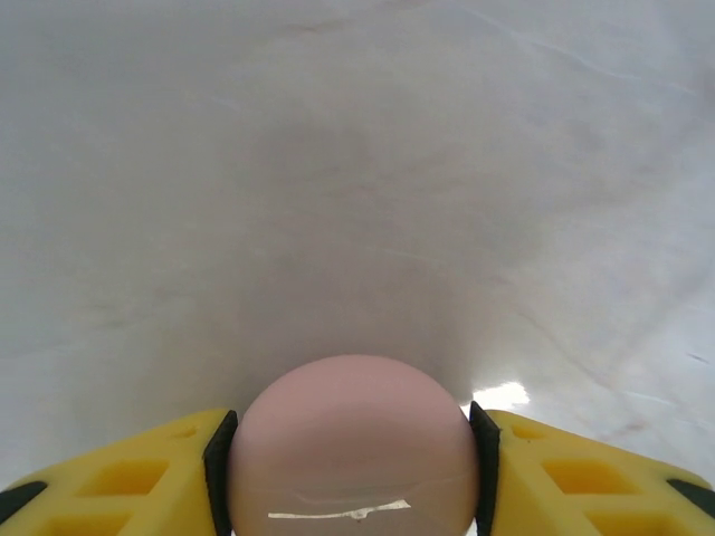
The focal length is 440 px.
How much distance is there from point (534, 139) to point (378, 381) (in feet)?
0.200

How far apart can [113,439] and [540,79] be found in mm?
120

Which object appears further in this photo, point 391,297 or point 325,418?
point 391,297

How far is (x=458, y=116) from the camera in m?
0.091

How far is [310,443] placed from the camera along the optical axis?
74 mm

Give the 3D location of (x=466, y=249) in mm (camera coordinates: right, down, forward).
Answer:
(25, -4, 97)

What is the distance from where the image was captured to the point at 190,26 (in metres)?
0.081

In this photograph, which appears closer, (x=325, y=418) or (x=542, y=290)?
(x=325, y=418)

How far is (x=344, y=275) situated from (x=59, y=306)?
0.192ft

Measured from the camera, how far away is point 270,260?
92 mm

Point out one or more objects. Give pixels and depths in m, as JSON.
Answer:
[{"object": "pale pink round case", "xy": [355, 426], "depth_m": 0.075}]

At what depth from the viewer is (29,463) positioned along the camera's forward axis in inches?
3.71

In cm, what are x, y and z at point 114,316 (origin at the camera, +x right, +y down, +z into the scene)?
(-4.9, 1.0, 9.0)

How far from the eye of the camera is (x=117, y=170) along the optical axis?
3.31 inches

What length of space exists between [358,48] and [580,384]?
0.094 metres

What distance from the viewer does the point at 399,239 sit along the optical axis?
0.094m

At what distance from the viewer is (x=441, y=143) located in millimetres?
91
